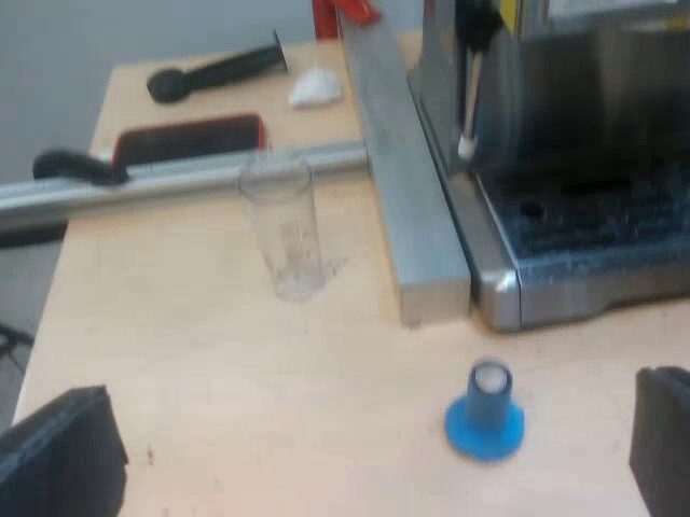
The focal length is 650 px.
The white tissue located at column 317, row 88 is roughly 4.8 cm across.
Looking at the espresso machine and the blue tamper, the camera sits closer to the blue tamper.
The camera is separated from the thick metal bar located at column 427, row 257 by 47.0 cm.
To grasp the blue tamper, the gripper must open about 4.6 cm.
